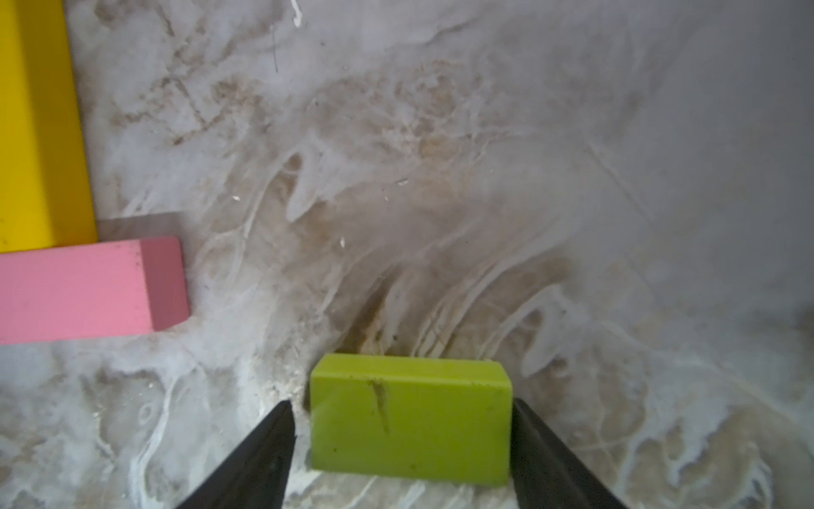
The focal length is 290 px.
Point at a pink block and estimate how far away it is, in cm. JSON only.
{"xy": [108, 289], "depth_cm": 9.0}
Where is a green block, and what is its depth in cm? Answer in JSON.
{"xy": [413, 418], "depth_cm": 8.5}
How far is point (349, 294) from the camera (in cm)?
9.9
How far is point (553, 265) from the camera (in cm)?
9.3
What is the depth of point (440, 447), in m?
0.085
